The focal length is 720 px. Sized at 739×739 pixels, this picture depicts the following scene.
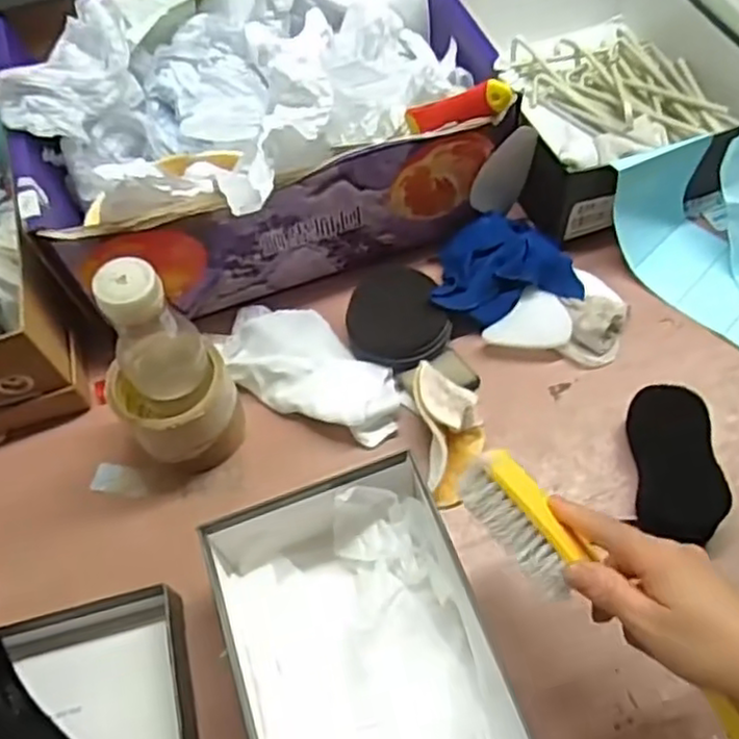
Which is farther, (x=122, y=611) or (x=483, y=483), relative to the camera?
(x=122, y=611)

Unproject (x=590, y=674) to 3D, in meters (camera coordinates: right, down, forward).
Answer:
(0.160, 0.220, 0.488)

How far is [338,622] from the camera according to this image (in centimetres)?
50.6

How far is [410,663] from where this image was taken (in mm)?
485

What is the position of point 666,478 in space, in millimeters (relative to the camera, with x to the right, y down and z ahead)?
(233, 86, 535)

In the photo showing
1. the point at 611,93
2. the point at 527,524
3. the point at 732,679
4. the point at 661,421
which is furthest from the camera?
the point at 611,93

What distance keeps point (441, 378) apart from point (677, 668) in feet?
1.001

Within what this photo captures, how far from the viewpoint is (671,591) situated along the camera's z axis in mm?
362

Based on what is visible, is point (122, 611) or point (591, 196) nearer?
point (122, 611)

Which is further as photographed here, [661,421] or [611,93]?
[611,93]

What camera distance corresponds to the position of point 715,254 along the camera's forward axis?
66.6 cm

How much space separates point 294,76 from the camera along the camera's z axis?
0.541 metres

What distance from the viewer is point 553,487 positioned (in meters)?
0.567

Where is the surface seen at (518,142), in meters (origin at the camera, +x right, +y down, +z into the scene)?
(0.135, -0.197, 0.637)

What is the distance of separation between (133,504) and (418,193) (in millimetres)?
357

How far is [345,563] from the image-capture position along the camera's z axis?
54.0cm

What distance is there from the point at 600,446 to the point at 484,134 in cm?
27.9

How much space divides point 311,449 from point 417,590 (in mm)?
158

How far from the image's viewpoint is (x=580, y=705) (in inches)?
18.90

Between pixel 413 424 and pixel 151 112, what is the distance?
37.4cm

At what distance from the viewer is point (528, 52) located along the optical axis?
821 mm

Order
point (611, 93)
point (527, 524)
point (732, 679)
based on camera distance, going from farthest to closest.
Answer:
point (611, 93) → point (527, 524) → point (732, 679)

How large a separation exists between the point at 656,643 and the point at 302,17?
61.5 centimetres
